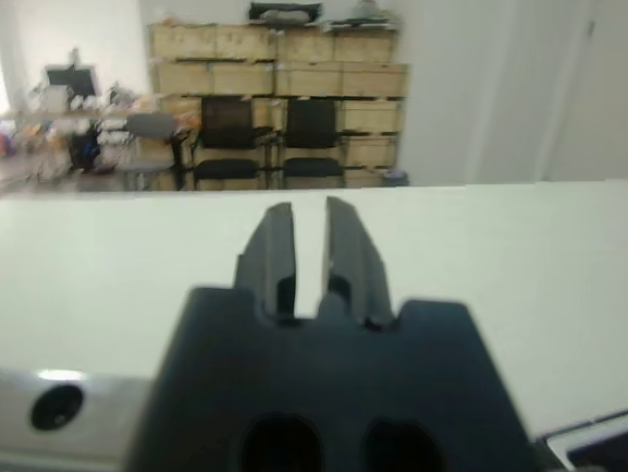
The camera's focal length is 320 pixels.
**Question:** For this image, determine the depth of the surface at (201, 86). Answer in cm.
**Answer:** 238.3

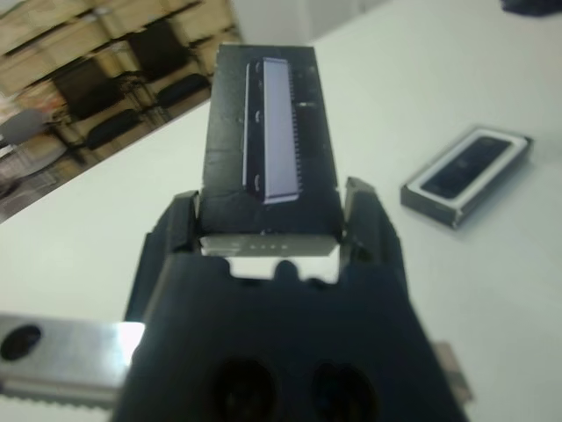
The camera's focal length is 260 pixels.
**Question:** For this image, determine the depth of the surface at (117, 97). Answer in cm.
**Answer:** 205.9

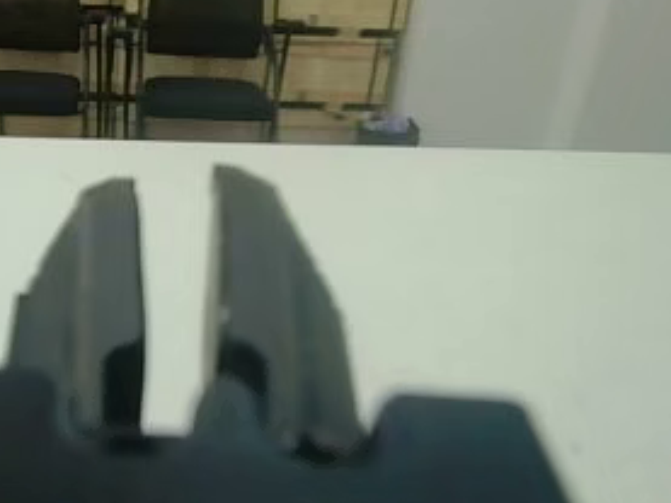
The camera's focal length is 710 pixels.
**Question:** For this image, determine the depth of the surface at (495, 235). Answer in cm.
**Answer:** 53.2

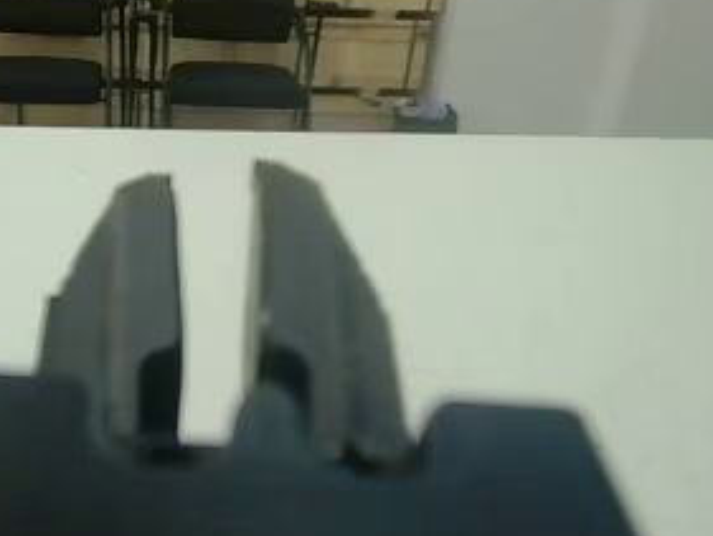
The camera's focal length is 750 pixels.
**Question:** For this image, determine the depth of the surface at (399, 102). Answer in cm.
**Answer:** 269.9

